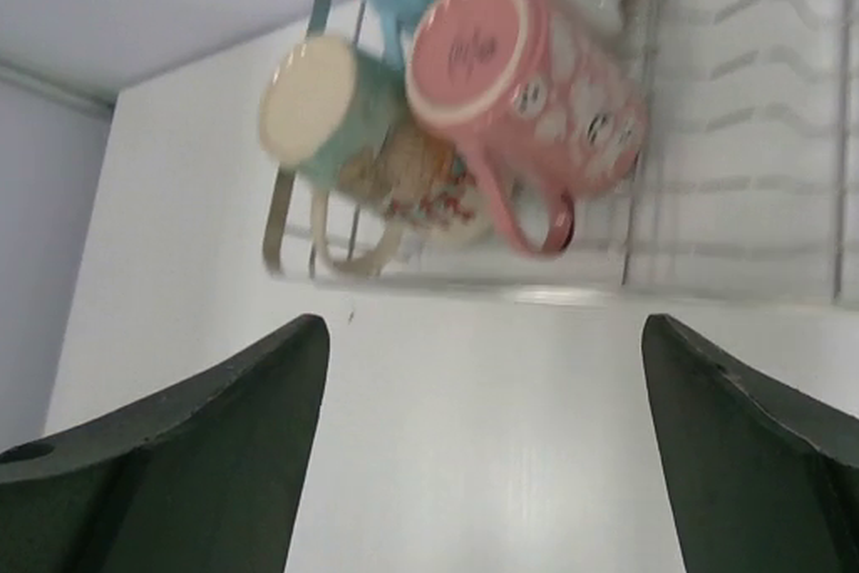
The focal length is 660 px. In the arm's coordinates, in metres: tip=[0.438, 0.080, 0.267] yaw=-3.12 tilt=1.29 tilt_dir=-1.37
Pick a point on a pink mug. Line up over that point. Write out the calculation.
Pink mug: pixel (509, 81)
Spot straight below the gripper: (735, 413)
Offset right in the picture ≈ -0.048 m
Offset up in the picture ≈ 0.136 m
Picture right, in the arm's axes = (cos(yaw), sin(yaw)) = (cos(-3.12), sin(-3.12)) = (-1.000, -0.022)
Picture up, in the arm's axes = (-sin(yaw), cos(yaw)) = (0.022, -1.000)
Move = offset right · picture right + offset up · picture up = -0.048 · (-1.000, -0.022) + 0.136 · (0.022, -1.000) = (0.051, -0.135) m
New position = tip + move = (0.438, 0.080) + (0.051, -0.135) = (0.489, -0.055) m
Length of the move = √(0.051² + (-0.135)²) = 0.144 m
Already lined up (within 0.02 m)? 0.144 ≥ 0.02, so no
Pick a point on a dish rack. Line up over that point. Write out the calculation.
Dish rack: pixel (841, 81)
Spot straight below the gripper: (735, 413)
Offset right in the picture ≈ 0.081 m
Offset up in the picture ≈ 0.169 m
Picture right, in the arm's axes = (cos(yaw), sin(yaw)) = (cos(-3.12), sin(-3.12)) = (-1.000, -0.022)
Picture up, in the arm's axes = (-sin(yaw), cos(yaw)) = (0.022, -1.000)
Move = offset right · picture right + offset up · picture up = 0.081 · (-1.000, -0.022) + 0.169 · (0.022, -1.000) = (-0.077, -0.171) m
New position = tip + move = (0.438, 0.080) + (-0.077, -0.171) = (0.361, -0.091) m
Length of the move = √((-0.077)² + (-0.171)²) = 0.188 m
Already lined up (within 0.02 m)? 0.188 ≥ 0.02, so no
